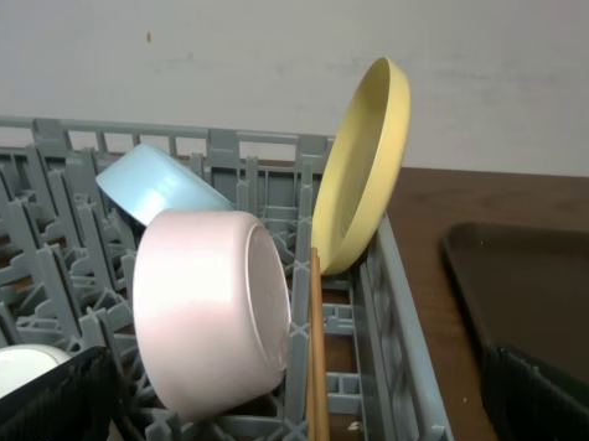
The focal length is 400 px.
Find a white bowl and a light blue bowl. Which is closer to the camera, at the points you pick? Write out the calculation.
White bowl: pixel (211, 302), depth ≈ 17.7 cm
Light blue bowl: pixel (150, 185), depth ≈ 29.5 cm
Compare the depths: 17.7 < 29.5
Closer to the camera: white bowl
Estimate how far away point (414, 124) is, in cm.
57.9
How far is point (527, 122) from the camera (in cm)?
57.6
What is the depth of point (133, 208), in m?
0.28
